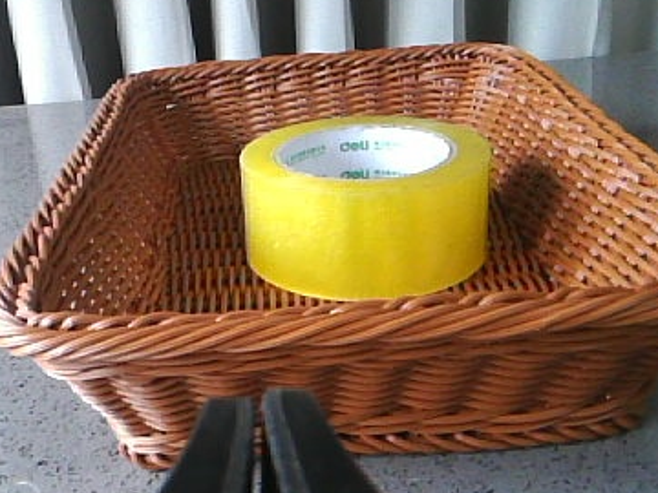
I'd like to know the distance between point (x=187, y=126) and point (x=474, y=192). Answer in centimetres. approx. 23.7 centimetres
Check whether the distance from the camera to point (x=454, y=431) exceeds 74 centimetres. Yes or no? no
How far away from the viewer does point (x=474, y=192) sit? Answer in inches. approx. 14.3 inches
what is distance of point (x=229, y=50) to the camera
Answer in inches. approx. 29.7 inches
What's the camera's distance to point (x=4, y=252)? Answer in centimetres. approx. 46.9 centimetres
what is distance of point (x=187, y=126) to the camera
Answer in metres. approx. 0.543 metres
